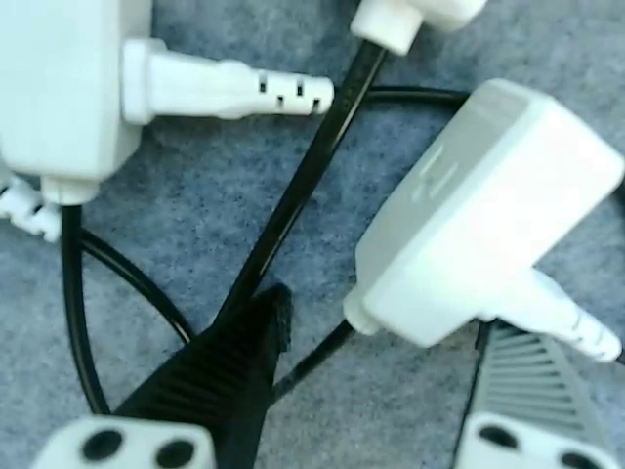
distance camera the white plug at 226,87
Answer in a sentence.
The camera is 8 cm from the white plug at 226,87.
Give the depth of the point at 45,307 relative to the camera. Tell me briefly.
12 cm or so.
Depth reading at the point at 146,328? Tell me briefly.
Depth: 12 cm.
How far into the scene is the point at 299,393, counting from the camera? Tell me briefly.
About 12 cm from the camera.
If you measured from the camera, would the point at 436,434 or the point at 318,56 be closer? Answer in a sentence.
The closer one is the point at 318,56.
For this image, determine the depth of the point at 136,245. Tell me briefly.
11 cm.
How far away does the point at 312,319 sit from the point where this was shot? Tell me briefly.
Maybe 11 cm.
